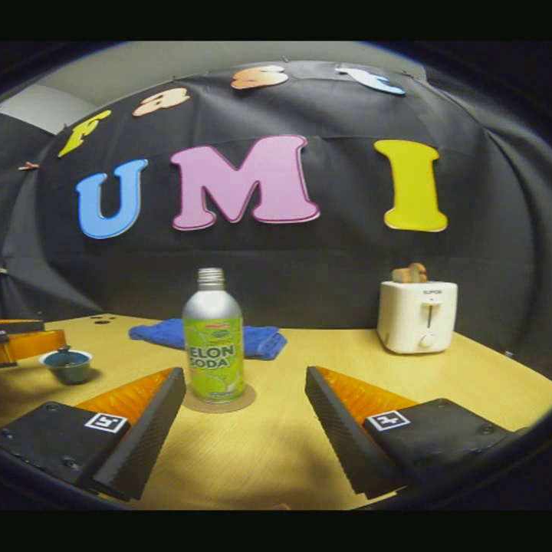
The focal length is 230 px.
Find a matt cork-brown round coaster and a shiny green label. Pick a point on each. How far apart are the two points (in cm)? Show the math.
Matt cork-brown round coaster: pixel (246, 402), depth: about 26.5 cm
Shiny green label: pixel (214, 337), depth: about 24.9 cm
Offset in the image plane: about 10.8 cm
Depth offset = 26.5 - 24.9 = 1.6 cm
Straight-line distance = sqrt(offset in the image plane^2 + depth offset^2) = sqrt(10.8^2 + 1.6^2) = 10.9 cm
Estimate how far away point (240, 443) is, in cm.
18.1
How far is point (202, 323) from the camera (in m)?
0.249
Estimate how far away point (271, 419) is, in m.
0.224
